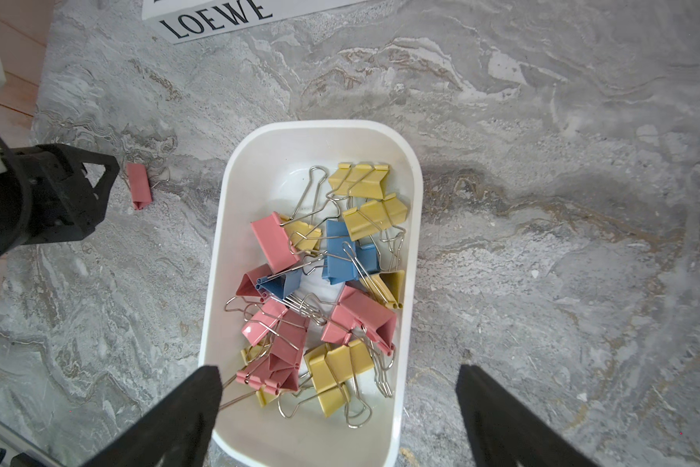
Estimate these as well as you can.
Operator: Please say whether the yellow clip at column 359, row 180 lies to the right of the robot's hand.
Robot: yes
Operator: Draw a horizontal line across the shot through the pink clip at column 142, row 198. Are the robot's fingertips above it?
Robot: no
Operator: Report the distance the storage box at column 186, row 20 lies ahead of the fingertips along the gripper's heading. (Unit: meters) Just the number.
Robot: 0.314
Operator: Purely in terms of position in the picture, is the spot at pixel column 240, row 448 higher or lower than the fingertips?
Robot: lower
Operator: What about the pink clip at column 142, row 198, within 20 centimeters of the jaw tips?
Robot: no
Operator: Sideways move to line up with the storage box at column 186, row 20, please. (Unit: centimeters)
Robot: 18.5 left
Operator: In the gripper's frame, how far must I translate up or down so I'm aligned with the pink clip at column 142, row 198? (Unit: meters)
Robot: 0.025 down
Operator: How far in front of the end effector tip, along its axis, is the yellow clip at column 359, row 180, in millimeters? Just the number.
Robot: 158
